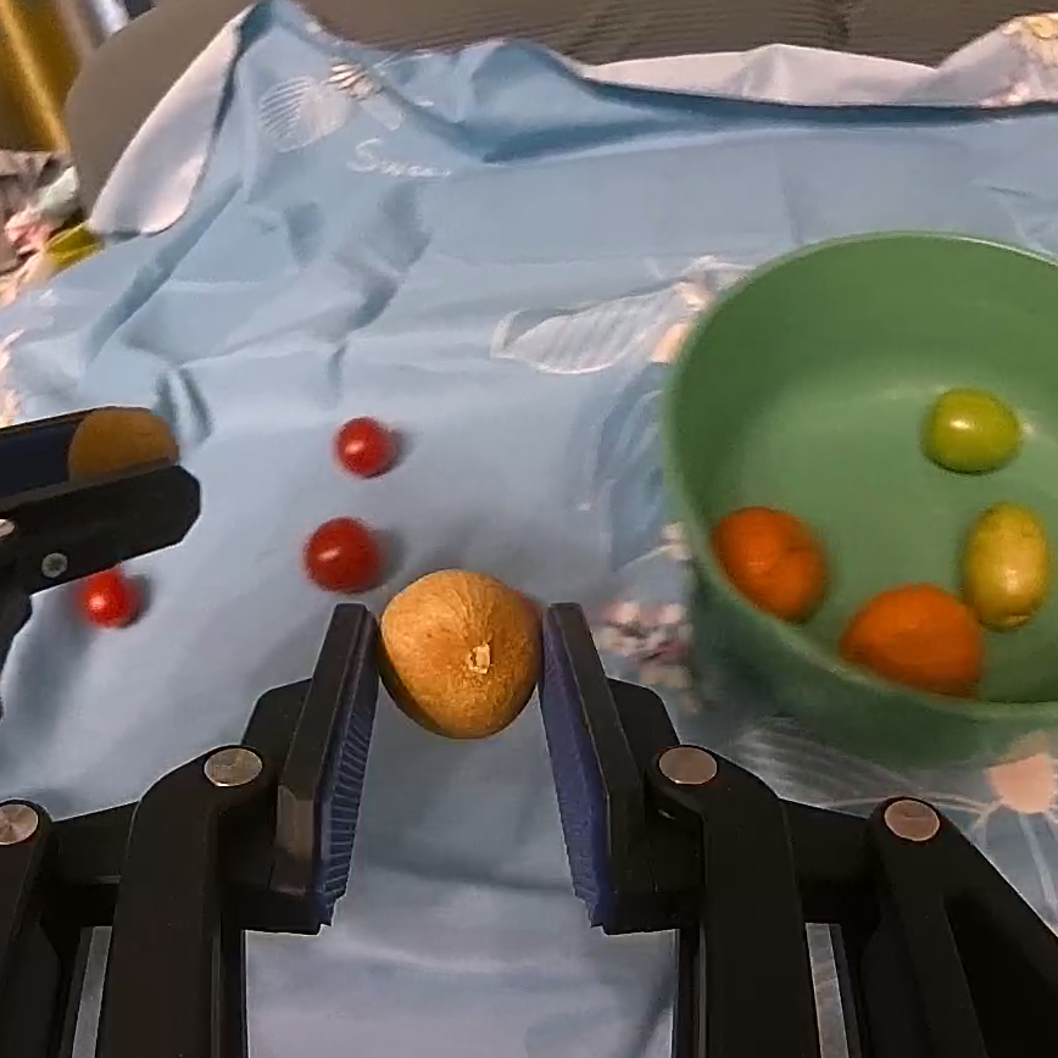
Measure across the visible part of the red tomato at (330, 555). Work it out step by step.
True size ≈ 3.2 cm
Edges: (304, 555), (380, 555)
Size in the image = 380 - 304 = 76 px
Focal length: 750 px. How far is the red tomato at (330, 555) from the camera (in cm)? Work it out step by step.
Depth = focal length · true size / size in the image = 750 · 3.2 / 76 = 31.6 cm
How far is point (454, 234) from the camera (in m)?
0.504
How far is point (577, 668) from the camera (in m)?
0.100
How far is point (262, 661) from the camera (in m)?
0.292
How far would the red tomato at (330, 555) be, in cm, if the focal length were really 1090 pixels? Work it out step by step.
Depth = focal length · true size / size in the image = 1090 · 3.2 / 76 = 45.9 cm
